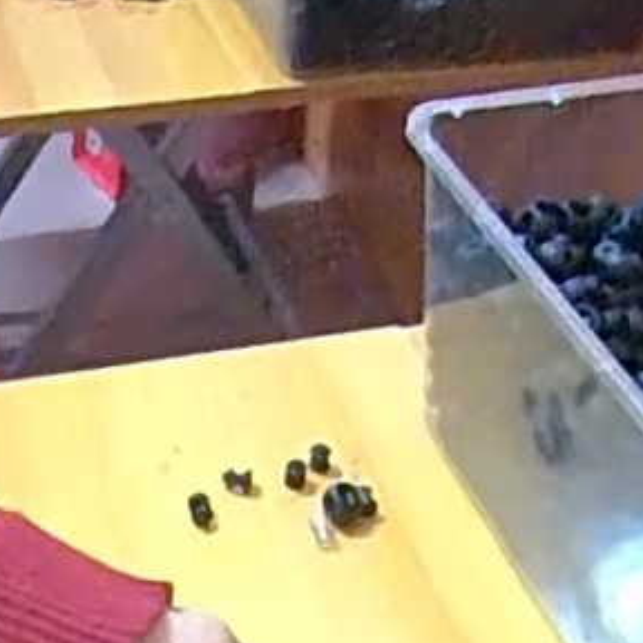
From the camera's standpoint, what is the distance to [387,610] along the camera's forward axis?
0.52m

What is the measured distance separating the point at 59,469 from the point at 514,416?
19.6 centimetres

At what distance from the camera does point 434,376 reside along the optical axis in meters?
0.59

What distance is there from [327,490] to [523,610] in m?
0.09

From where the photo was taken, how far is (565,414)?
584 mm

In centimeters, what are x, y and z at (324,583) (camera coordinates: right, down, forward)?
(0.1, 10.2, 53.2)

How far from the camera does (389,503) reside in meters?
0.55

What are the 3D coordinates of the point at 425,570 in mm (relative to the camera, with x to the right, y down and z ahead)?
(40, 96, 533)

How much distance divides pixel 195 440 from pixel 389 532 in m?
0.09

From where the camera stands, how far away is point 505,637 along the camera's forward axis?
50.6 centimetres

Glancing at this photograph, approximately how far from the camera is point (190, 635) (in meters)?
0.35

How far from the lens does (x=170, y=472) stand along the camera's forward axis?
0.55 meters

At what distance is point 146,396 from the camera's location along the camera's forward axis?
22.70 inches

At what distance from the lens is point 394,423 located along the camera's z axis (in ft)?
1.86

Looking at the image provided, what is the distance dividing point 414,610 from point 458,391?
0.354 ft

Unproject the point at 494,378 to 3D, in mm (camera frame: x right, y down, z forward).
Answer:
(75, 24, 594)

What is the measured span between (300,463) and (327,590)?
2.13 inches

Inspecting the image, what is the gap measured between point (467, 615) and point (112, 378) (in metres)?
0.18
